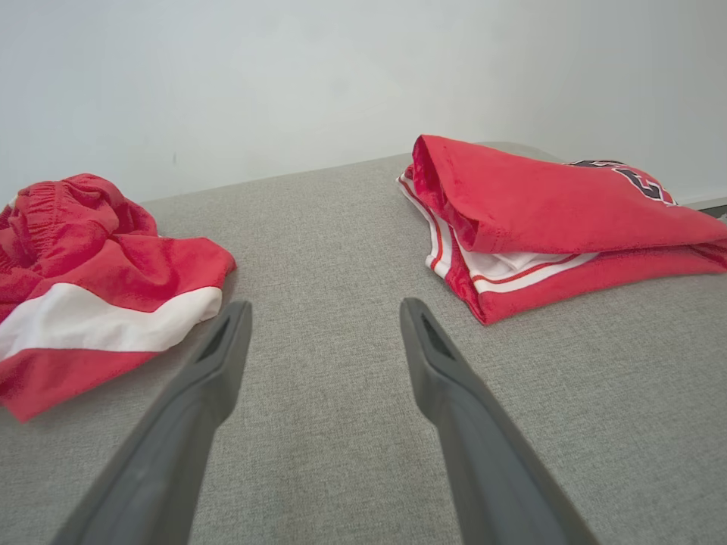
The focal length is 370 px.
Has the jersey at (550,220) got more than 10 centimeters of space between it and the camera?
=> yes
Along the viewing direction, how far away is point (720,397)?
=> 7.2 inches
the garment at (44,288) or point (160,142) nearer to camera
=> the garment at (44,288)
